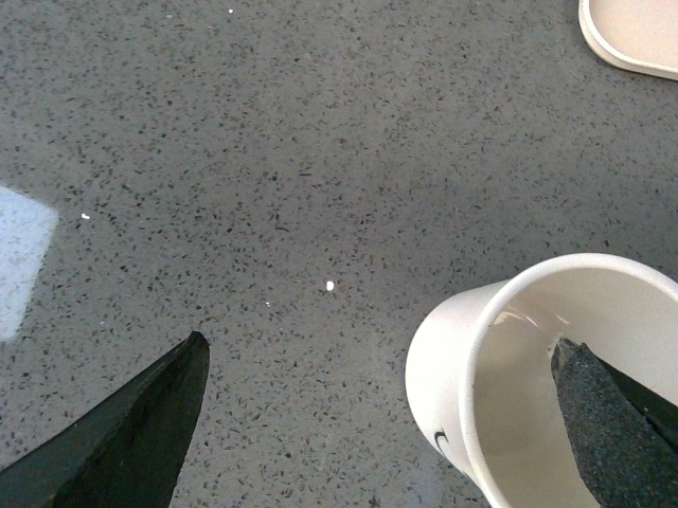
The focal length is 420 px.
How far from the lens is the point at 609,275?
136 millimetres

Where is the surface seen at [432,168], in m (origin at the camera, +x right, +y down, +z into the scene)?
(0.051, -0.049, 0.227)

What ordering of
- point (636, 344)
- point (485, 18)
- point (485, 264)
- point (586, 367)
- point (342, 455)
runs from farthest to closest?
point (485, 18)
point (485, 264)
point (342, 455)
point (636, 344)
point (586, 367)

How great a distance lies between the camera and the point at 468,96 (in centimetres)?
23.8

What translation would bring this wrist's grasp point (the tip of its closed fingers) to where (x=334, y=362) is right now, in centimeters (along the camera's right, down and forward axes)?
(-1.1, 2.8, 10.2)

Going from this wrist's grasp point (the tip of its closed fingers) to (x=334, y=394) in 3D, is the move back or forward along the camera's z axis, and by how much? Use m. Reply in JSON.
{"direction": "forward", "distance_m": 0.099}

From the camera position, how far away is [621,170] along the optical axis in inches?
9.41

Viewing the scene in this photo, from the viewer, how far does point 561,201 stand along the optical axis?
231mm

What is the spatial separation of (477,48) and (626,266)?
0.171m

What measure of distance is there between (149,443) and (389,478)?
150 millimetres

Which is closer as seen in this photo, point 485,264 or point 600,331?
point 600,331

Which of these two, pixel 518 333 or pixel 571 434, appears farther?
pixel 518 333

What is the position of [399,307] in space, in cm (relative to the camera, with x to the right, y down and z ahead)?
(3.1, 2.4, 21.1)

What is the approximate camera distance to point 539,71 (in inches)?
9.71

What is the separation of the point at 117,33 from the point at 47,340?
0.537 ft

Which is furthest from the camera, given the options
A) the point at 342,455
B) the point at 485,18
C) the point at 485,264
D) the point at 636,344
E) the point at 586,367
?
the point at 485,18

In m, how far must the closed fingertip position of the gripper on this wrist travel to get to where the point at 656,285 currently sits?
0.097

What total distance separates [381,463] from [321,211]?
125 mm

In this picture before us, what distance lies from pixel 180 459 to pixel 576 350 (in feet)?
0.292

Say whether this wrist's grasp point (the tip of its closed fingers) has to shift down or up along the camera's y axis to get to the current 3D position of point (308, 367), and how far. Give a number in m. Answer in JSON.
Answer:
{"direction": "down", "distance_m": 0.030}

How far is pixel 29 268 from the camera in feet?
0.647

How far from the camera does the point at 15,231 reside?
20.0cm

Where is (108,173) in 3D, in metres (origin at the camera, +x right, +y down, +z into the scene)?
(-0.115, -0.044, 0.210)

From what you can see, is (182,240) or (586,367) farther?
(182,240)

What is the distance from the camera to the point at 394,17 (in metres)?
0.245

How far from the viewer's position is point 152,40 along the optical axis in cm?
22.7

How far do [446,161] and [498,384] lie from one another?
119mm
